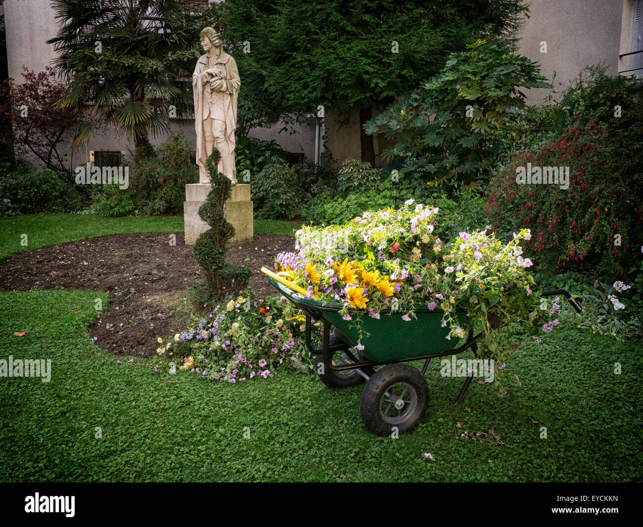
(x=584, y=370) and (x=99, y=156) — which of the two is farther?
(x=99, y=156)

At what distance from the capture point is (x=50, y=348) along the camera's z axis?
13.6 ft

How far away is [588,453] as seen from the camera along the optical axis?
105 inches

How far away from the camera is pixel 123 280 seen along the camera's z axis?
621cm

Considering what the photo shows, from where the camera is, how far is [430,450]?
8.87 ft

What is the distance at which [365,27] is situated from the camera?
9719 millimetres

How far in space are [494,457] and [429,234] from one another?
4.45ft

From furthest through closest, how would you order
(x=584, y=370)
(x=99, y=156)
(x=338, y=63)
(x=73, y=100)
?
1. (x=99, y=156)
2. (x=73, y=100)
3. (x=338, y=63)
4. (x=584, y=370)

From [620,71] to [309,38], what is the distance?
624 cm

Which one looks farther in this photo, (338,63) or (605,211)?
(338,63)

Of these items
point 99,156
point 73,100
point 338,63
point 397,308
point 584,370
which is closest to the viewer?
point 397,308

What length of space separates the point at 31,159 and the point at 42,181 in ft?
7.86

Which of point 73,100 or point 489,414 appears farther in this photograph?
point 73,100

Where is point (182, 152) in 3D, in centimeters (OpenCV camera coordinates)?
(-357, -286, 1169)

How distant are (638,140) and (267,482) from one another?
15.1 feet

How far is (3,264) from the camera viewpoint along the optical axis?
699cm

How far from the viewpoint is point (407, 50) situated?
8938 mm

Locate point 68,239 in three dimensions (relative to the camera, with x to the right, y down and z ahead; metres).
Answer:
(-4.70, -0.45, 8.48)

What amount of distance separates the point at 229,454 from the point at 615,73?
1476cm

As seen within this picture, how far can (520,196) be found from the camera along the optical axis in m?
5.27

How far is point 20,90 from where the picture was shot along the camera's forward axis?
41.7ft

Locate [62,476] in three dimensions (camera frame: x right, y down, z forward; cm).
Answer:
(-142, 117, 249)

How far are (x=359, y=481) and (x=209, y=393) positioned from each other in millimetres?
1432
